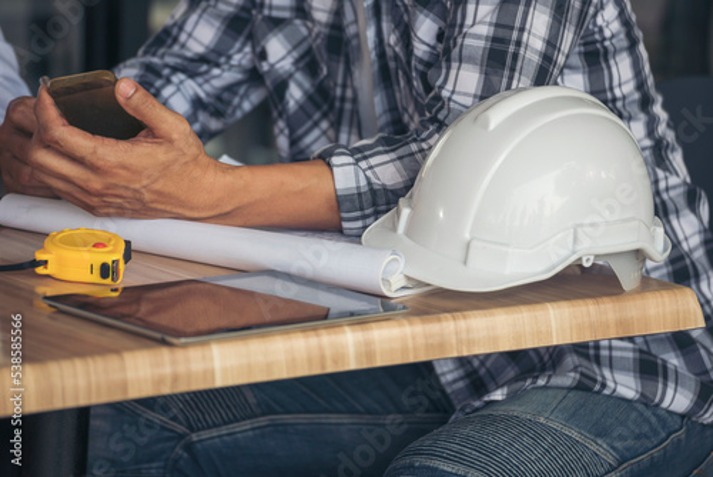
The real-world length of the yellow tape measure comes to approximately 7.6 cm.
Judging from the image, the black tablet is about 25.8 cm long.
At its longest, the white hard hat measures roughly 23.1 cm.
